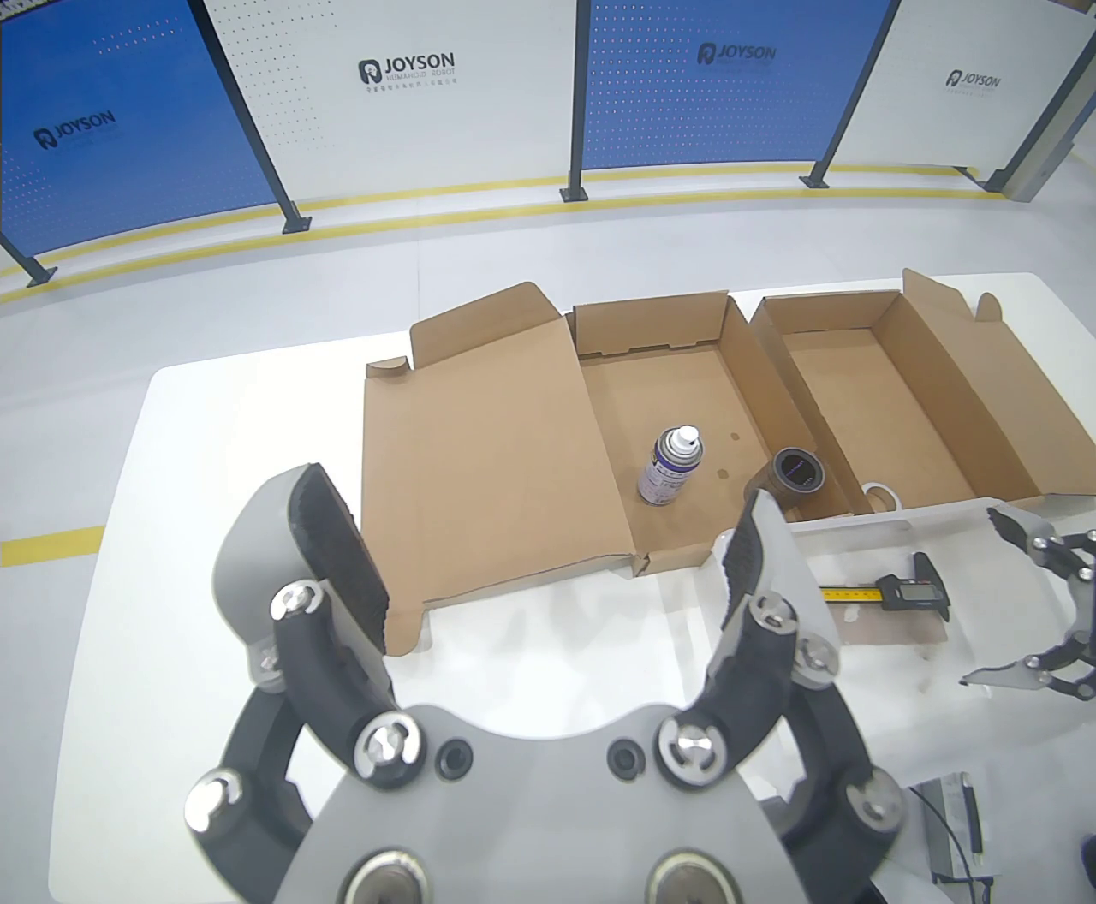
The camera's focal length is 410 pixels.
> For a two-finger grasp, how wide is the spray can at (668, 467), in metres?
0.042 metres.
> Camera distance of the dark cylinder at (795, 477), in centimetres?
41.1 centimetres.
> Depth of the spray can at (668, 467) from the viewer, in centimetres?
38.3 centimetres.
